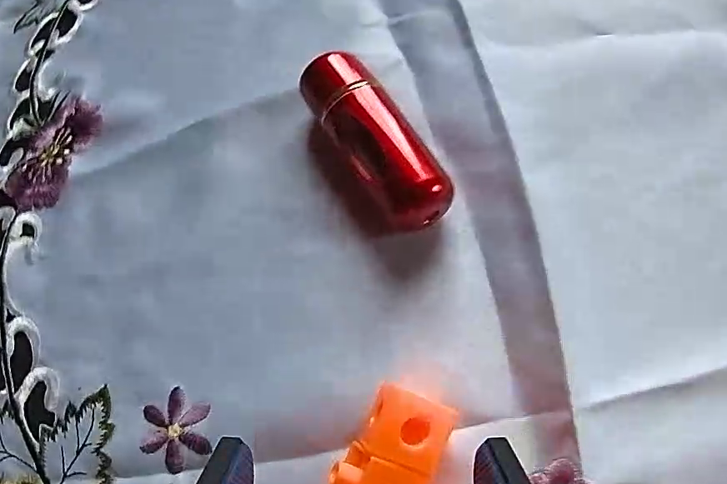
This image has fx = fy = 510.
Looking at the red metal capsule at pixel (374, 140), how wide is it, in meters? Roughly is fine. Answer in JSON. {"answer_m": 0.03}
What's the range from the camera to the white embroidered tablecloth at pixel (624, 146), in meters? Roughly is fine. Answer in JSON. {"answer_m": 0.17}
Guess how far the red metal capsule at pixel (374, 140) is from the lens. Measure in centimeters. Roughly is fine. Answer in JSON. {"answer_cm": 16}
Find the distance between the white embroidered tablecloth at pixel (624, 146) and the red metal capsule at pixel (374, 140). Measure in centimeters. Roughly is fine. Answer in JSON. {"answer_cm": 10}
